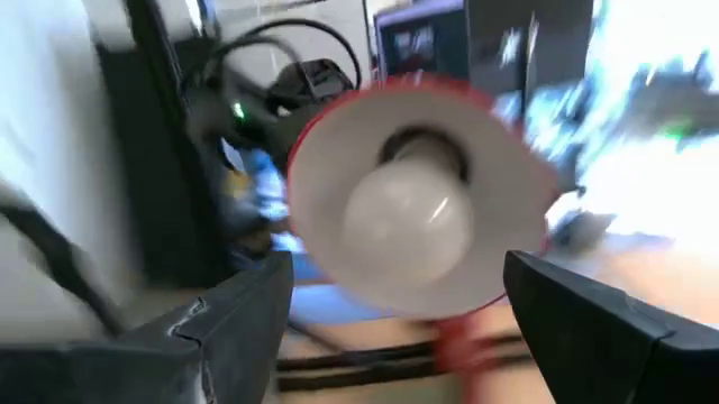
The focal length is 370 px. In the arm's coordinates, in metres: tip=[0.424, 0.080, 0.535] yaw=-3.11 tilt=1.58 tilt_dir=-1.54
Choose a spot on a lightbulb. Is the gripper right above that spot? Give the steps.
Lightbulb: at (410, 219)
Going straight down, the gripper lands: below the picture
Offset right in the picture ~ 0.007 m
Offset up in the picture ~ 0.073 m
Picture right, in the arm's axes = (cos(yaw), sin(yaw)) = (cos(-3.11), sin(-3.11)) = (-1.000, -0.032)
Picture up, in the arm's axes = (-sin(yaw), cos(yaw)) = (0.032, -1.000)
Move = offset right * picture right + offset up * picture up = 0.007 * (-1.000, -0.032) + 0.073 * (0.032, -1.000) = (-0.005, -0.073) m
Target = tip + move = (0.424, 0.080) + (-0.005, -0.073) = (0.419, 0.007) m
Length of the move = sqrt((-0.005)**2 + (-0.073)**2) = 0.073 m
Lined up (within 0.02 m)? 0.073 >= 0.02, so no
